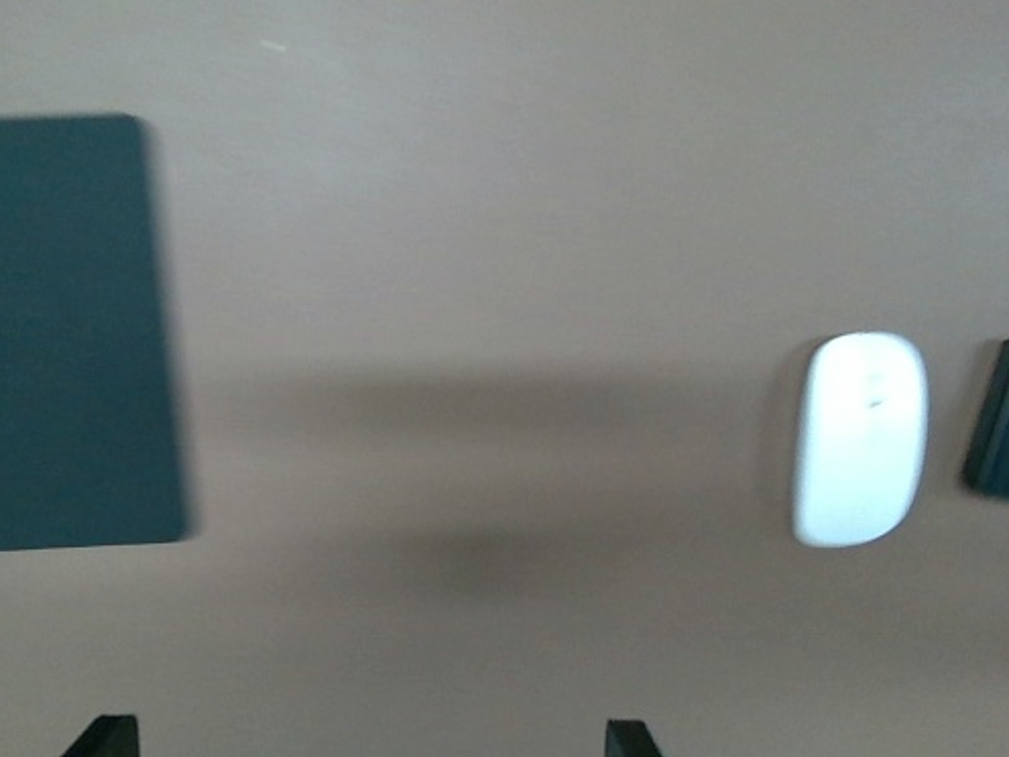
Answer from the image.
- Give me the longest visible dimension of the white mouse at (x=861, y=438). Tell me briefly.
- Looks like 4.4 in.
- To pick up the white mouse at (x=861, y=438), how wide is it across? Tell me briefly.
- Somewhere near 2.5 in.
